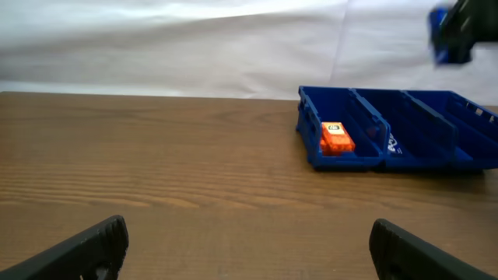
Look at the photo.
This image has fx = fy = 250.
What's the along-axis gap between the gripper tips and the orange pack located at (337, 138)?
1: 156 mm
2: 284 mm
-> 2
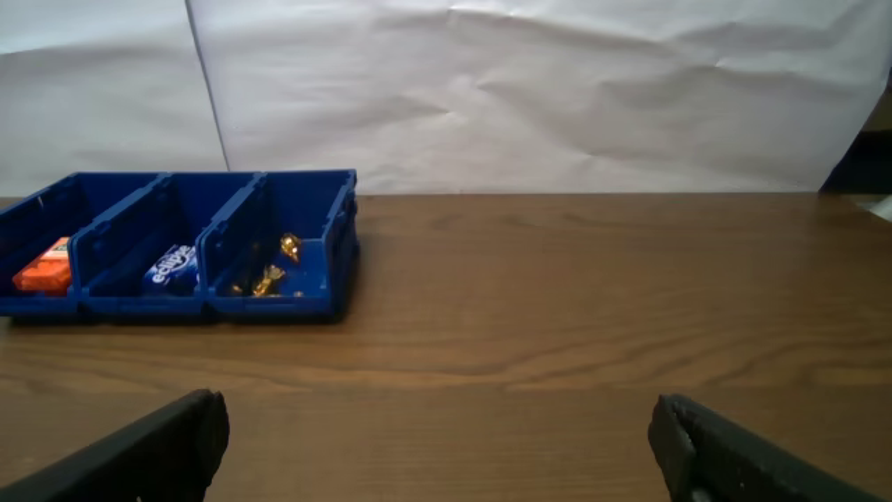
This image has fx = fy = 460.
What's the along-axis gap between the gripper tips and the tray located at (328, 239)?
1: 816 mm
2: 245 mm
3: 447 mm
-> 2
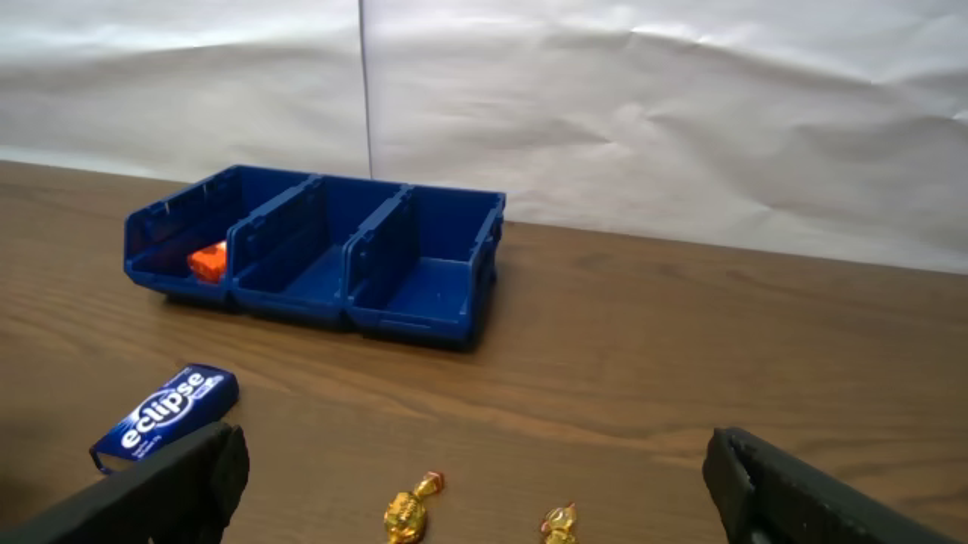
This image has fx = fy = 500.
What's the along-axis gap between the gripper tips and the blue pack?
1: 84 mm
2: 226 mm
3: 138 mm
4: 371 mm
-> 3
